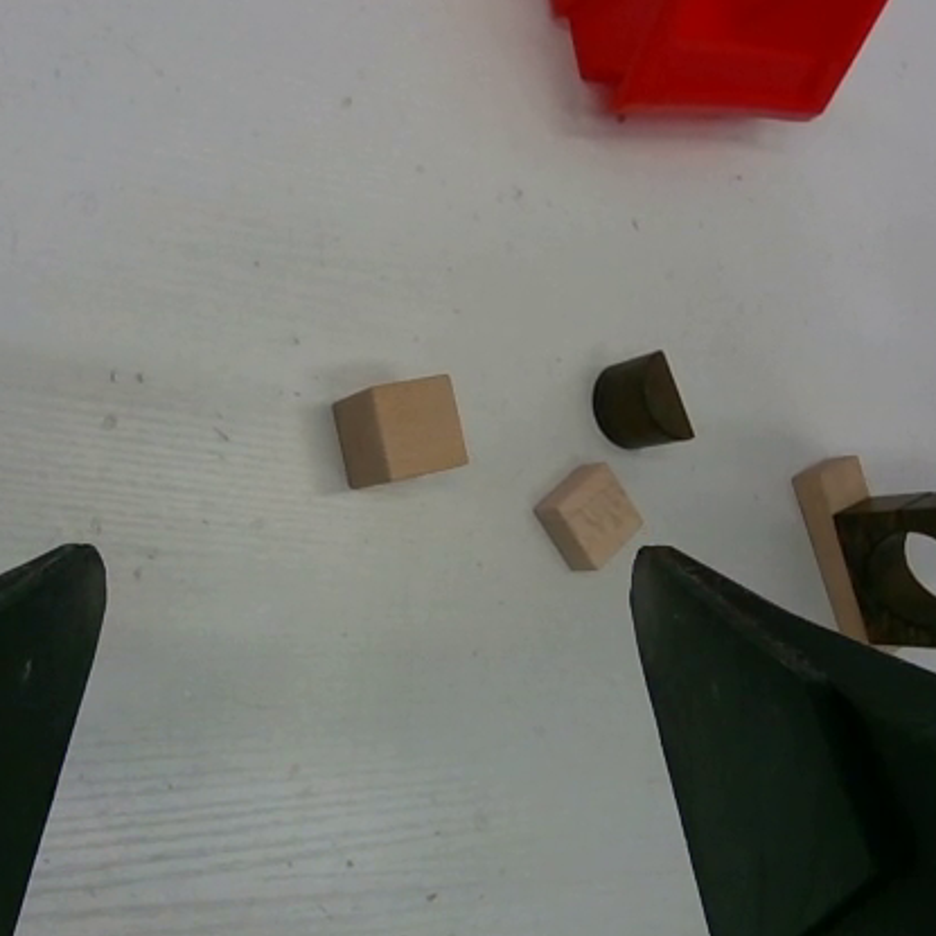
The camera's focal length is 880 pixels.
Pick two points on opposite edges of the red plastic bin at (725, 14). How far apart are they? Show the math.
Actual size ≈ 13.0 cm
Edges: (562, 16), (876, 16)
Size in pixels = 876 − 562 = 314 px
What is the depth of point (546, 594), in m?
0.329
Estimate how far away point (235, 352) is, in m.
0.282
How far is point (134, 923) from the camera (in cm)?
24.7
